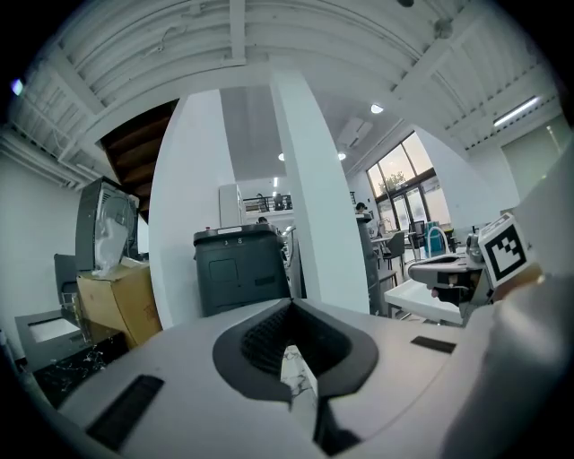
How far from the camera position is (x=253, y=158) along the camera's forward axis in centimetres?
505.5

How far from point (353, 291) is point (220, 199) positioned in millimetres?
1994

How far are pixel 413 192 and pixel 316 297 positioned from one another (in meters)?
5.802

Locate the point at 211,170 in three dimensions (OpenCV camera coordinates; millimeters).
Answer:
(-1039, -798, 1583)

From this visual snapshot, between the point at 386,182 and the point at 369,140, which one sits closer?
the point at 369,140

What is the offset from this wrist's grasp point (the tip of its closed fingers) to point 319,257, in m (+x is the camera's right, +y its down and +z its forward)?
(0.105, 0.048, 0.373)

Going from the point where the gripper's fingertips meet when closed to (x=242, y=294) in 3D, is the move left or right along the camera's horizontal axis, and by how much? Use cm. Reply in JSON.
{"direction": "left", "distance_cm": 27.1}

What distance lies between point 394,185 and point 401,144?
171.4cm

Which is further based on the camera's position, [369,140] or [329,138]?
[369,140]

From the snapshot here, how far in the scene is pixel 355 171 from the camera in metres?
6.349

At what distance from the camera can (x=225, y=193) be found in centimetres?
188.3

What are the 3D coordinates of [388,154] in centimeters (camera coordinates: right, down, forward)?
(442.4, -336.0, 473.5)

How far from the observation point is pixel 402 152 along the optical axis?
4.007 m

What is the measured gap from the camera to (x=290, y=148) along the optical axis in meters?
0.590

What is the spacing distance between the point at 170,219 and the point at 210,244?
34.6 cm

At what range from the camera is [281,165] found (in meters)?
5.768

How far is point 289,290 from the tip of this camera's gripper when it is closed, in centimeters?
79.7

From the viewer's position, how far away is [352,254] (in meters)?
0.507

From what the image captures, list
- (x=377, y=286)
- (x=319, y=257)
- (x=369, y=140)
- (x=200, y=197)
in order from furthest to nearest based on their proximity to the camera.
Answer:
(x=369, y=140) > (x=200, y=197) > (x=377, y=286) > (x=319, y=257)

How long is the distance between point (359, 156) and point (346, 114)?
2319mm

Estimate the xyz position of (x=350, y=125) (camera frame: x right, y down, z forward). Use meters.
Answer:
(2.391, -4.079, 4.244)

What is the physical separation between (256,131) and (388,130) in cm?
501.8

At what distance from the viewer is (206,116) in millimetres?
1330

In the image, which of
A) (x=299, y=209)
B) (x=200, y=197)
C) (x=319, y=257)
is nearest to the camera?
(x=319, y=257)

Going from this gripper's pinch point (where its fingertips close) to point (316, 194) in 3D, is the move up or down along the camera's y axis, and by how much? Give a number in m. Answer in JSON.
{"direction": "up", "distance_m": 0.193}

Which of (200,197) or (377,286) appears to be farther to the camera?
(200,197)

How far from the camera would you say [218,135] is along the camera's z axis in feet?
6.323
